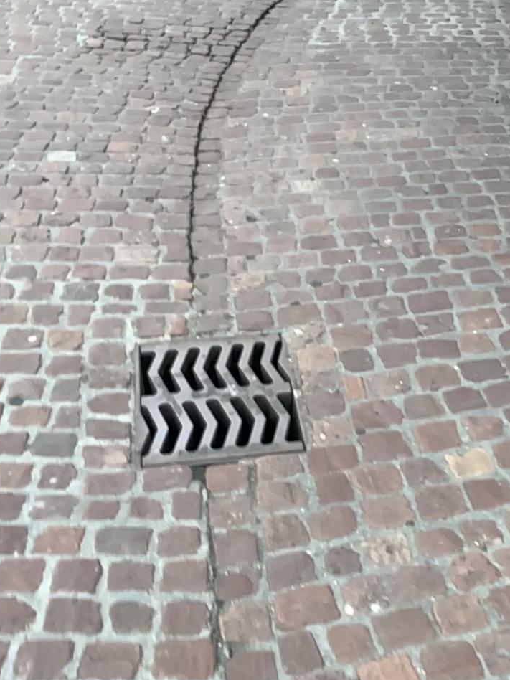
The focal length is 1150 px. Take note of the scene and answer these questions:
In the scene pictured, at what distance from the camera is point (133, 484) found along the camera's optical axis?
7.87ft

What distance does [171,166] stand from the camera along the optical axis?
3815mm

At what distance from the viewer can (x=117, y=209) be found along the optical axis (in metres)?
3.54

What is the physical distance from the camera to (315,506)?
2317 mm

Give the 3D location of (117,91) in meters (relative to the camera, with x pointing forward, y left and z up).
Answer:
(4.43, 0.53, 0.95)

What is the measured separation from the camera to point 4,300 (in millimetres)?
3047

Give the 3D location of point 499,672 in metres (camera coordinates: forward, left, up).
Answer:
(1.88, -0.40, -0.55)

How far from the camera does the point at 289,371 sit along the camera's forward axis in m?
2.77

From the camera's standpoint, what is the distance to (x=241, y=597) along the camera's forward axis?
210 centimetres

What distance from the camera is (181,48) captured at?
192 inches

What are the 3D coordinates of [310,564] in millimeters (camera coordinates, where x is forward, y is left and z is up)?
(2160, -105, -421)

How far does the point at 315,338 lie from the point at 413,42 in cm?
244

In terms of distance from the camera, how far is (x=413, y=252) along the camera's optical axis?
3219 millimetres
